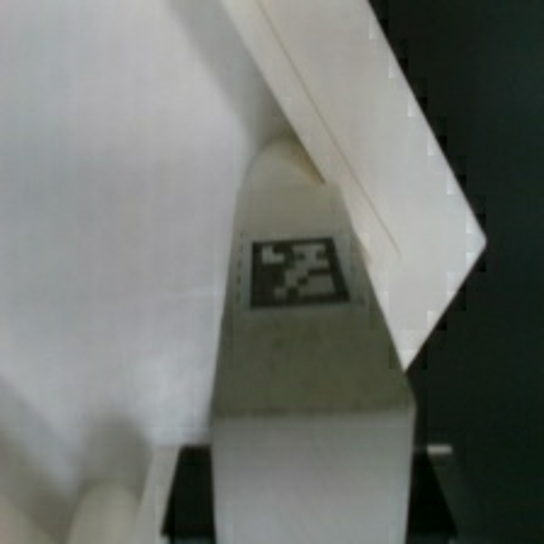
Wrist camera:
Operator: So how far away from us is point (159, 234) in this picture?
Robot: The depth is 0.142 m.
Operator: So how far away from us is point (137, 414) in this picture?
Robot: The depth is 0.160 m.
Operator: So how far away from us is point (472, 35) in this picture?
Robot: The depth is 0.133 m.
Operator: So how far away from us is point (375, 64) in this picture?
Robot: The depth is 0.107 m.
